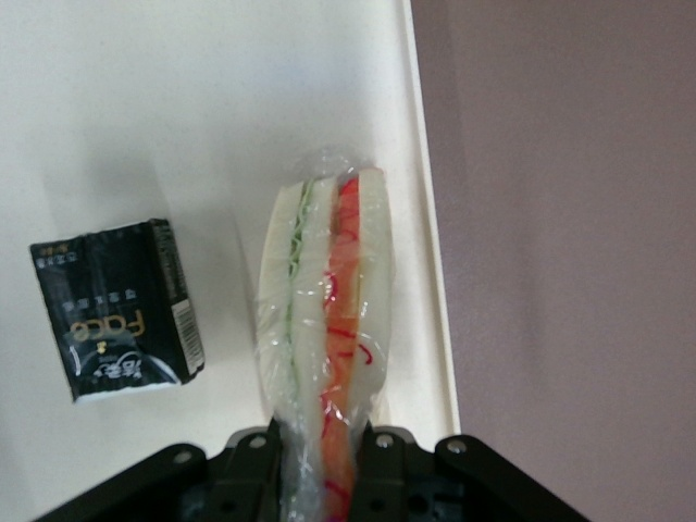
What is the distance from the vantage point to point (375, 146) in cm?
19.6

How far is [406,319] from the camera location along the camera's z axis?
0.671ft

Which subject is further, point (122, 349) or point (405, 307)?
point (405, 307)

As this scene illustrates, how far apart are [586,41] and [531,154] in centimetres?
5.7

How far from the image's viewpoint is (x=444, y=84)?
195mm

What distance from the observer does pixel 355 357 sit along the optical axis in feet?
0.428

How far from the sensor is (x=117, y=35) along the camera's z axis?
19.1 cm

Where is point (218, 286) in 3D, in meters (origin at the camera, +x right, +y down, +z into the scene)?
(-0.065, 0.012, 0.203)

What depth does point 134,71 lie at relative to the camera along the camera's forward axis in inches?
7.59

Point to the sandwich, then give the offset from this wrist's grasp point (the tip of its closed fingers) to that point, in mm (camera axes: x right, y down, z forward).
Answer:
[325,338], offset (1, -29, -24)

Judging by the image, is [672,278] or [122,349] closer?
[122,349]

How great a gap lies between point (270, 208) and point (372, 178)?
0.180 ft

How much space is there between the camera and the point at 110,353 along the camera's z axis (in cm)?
17.7

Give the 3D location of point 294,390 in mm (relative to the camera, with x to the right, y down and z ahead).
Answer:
(-18, 39, 125)

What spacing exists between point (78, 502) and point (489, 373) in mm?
176

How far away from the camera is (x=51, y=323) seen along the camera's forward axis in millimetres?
175

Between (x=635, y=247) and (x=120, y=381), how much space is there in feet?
0.809
